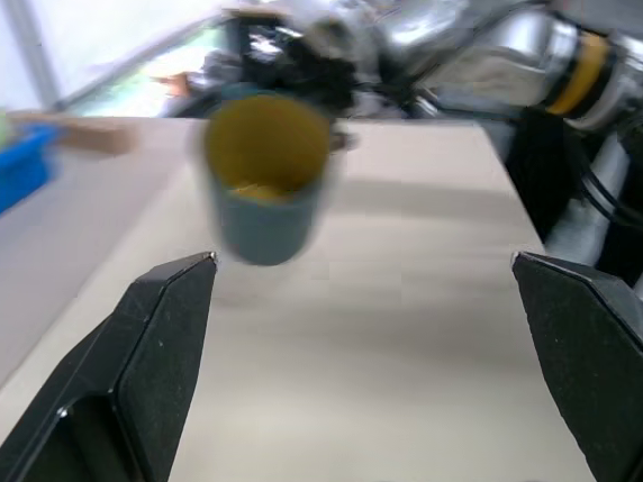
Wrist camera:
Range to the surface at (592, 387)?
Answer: I'd say 7.3 cm.
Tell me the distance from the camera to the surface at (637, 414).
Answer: 6.3 cm, roughly.
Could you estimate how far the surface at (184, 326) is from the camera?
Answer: Roughly 8.2 cm.
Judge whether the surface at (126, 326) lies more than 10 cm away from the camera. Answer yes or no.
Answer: no
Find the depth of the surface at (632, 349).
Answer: I'd estimate 6.4 cm.
